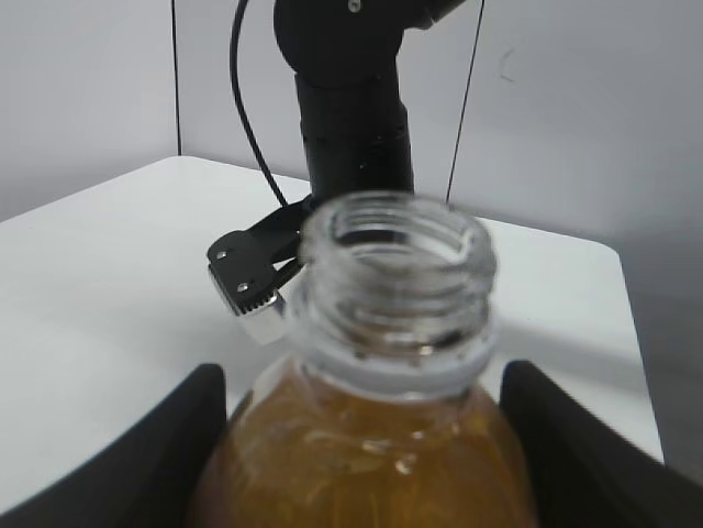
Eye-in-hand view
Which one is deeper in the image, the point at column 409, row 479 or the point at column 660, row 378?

The point at column 660, row 378.

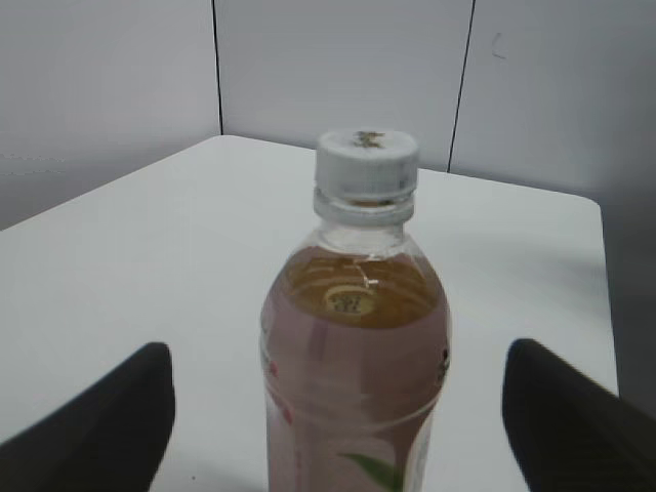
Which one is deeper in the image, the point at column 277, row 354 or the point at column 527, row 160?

The point at column 527, row 160.

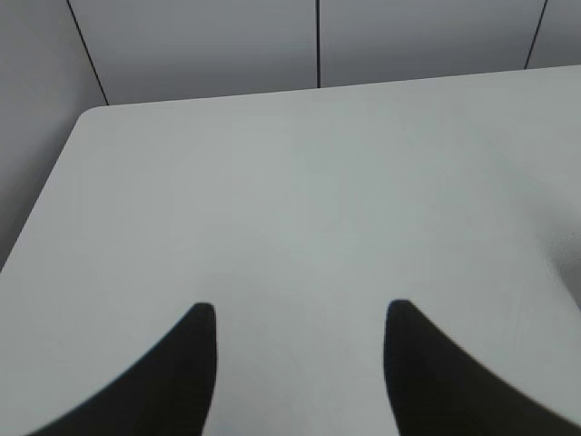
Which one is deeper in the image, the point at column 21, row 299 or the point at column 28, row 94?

The point at column 28, row 94.

